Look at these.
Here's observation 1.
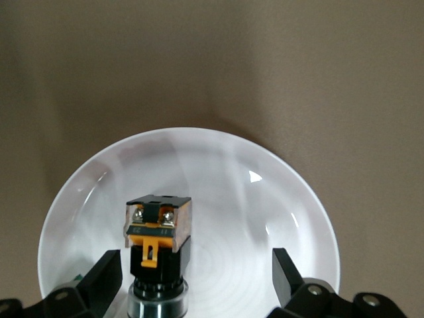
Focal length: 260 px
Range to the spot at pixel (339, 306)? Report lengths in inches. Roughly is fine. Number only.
4
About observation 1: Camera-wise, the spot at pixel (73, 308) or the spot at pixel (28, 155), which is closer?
spot at pixel (73, 308)
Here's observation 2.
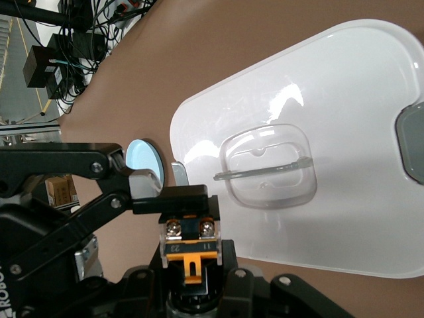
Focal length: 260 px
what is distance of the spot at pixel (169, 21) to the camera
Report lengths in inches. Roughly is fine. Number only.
23
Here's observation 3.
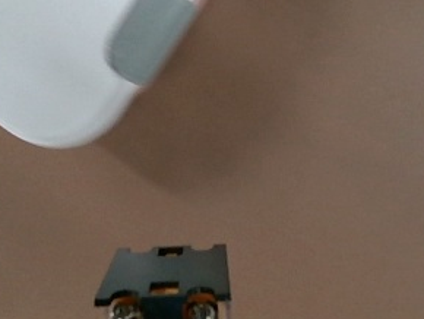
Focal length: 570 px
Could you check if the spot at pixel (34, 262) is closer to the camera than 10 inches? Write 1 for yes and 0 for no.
0
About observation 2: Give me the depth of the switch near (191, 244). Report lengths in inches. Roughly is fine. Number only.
4
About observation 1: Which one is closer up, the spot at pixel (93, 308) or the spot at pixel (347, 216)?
spot at pixel (93, 308)
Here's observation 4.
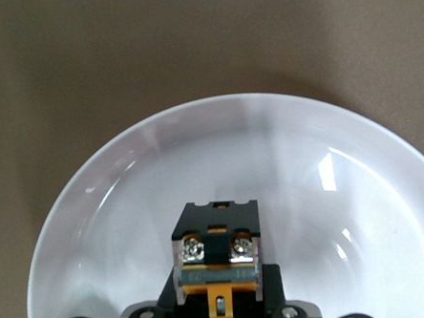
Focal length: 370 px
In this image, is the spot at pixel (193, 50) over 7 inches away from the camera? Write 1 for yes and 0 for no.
0
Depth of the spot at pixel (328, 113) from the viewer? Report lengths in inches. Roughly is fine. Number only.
5
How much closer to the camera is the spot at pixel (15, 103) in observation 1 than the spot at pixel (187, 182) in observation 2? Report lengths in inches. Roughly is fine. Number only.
9
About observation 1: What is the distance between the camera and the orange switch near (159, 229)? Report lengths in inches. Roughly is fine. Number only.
5
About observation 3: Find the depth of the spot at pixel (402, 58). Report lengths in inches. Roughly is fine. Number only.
19
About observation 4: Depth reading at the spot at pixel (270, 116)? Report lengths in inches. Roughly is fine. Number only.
5
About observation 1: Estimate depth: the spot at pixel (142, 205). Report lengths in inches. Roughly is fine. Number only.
5
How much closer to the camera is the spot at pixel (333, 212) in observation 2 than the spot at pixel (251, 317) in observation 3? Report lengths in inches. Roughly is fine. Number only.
12
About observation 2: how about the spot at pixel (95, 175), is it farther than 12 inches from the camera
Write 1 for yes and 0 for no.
0
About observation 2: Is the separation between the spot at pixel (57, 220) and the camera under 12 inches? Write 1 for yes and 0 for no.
1
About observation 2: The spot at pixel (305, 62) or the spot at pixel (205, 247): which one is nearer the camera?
spot at pixel (205, 247)
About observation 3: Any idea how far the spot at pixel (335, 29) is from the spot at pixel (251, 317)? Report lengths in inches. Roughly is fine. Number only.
11
